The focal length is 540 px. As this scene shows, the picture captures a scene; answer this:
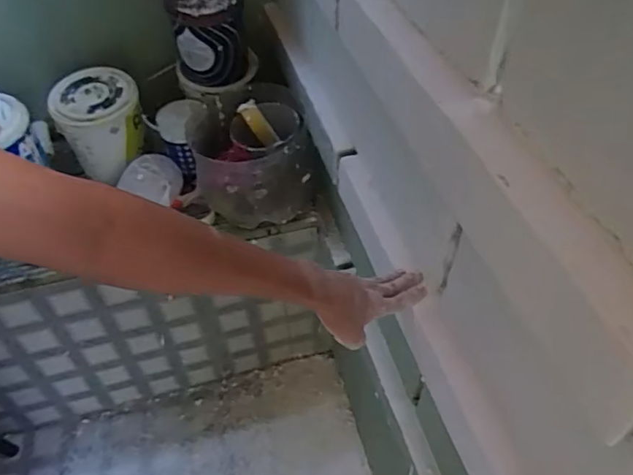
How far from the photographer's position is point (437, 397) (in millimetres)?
642

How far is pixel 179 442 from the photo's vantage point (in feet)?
4.553

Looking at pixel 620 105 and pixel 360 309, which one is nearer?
pixel 620 105

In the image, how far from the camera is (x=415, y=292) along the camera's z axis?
0.685m

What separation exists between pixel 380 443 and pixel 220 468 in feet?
1.319

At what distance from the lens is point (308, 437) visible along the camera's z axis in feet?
4.553

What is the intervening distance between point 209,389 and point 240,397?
0.087 metres

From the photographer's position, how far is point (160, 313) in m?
1.235

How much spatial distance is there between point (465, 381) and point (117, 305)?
2.669 ft

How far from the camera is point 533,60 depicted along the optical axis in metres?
0.419

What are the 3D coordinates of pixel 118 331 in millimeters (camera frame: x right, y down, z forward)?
(-445, 211, 1225)

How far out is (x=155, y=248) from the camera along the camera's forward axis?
42.3 centimetres

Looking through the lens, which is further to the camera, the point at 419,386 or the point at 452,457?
the point at 419,386

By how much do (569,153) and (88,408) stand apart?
1366mm

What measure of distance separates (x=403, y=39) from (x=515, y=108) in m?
0.172

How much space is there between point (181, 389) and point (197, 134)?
0.717 meters

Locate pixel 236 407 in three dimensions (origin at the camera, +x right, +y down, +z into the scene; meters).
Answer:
(-0.215, 0.456, 1.451)

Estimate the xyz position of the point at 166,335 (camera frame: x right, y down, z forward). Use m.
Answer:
(-0.358, 0.234, 1.295)

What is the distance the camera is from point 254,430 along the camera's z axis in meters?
1.410

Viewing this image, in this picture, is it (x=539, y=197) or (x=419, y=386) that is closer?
(x=539, y=197)

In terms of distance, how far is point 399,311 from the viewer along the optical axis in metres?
0.685

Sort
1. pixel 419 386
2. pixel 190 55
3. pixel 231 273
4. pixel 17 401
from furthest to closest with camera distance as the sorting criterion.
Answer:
pixel 17 401 > pixel 190 55 > pixel 419 386 > pixel 231 273

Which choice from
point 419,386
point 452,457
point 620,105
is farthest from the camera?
point 419,386
